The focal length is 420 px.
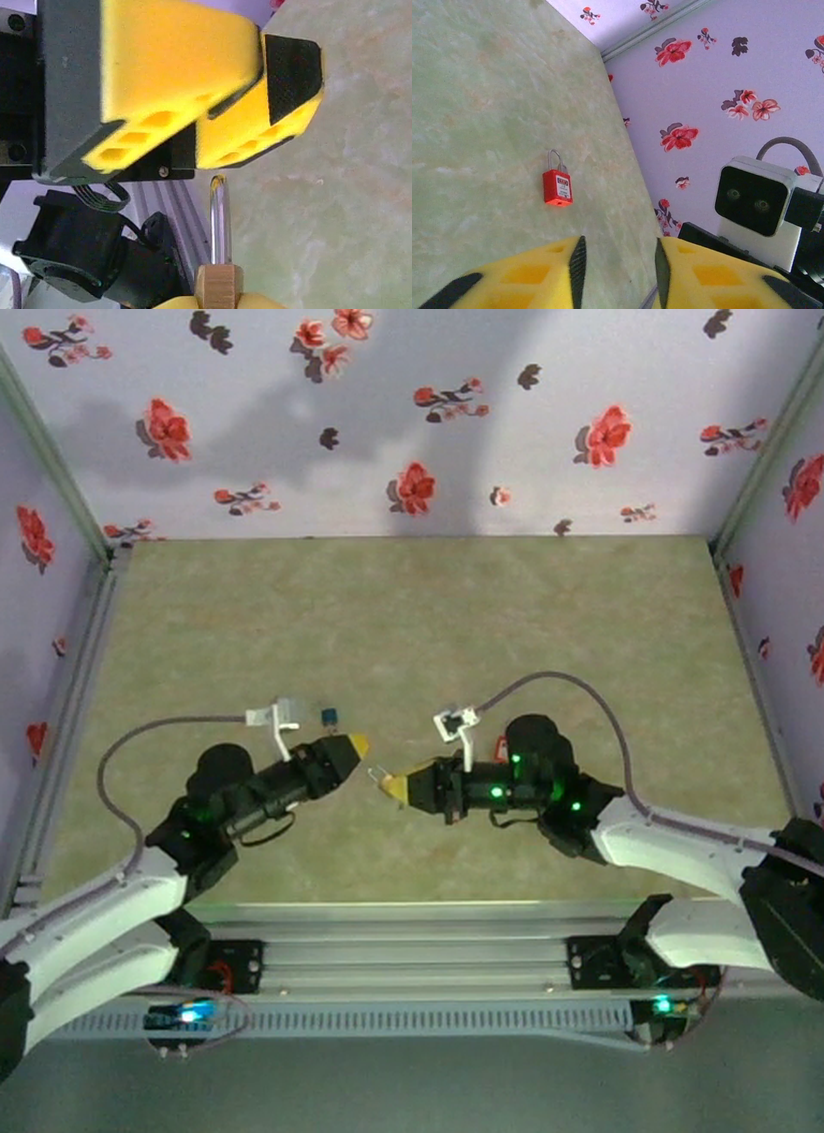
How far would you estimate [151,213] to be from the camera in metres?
0.564

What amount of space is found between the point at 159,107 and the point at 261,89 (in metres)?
0.052

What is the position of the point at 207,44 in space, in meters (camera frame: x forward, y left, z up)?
(0.094, 0.000, 0.025)

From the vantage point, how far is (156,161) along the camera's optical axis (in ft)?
0.559

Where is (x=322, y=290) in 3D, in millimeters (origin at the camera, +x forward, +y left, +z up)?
(294, -82, -96)

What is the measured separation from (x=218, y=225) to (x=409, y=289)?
0.198 metres

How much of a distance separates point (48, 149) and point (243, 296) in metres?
0.066

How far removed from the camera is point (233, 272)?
88mm

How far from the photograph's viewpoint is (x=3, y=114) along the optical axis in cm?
13.7

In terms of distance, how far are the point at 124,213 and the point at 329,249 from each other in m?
0.389

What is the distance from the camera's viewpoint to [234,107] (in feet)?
0.475

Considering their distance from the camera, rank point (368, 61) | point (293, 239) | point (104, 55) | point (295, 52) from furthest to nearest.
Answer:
point (368, 61), point (293, 239), point (295, 52), point (104, 55)

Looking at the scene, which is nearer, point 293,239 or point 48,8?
point 48,8

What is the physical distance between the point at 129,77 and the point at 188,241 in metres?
0.389

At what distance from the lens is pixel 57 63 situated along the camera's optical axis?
10.8 centimetres

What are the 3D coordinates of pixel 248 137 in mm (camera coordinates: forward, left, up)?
(145, -15, 6)

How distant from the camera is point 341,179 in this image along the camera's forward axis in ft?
1.094

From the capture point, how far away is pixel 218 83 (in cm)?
9.4

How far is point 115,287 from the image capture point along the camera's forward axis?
1.292ft

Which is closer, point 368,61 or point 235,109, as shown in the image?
point 235,109

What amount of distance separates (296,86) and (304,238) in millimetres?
227

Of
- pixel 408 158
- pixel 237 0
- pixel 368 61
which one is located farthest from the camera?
pixel 237 0

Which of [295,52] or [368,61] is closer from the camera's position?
[295,52]
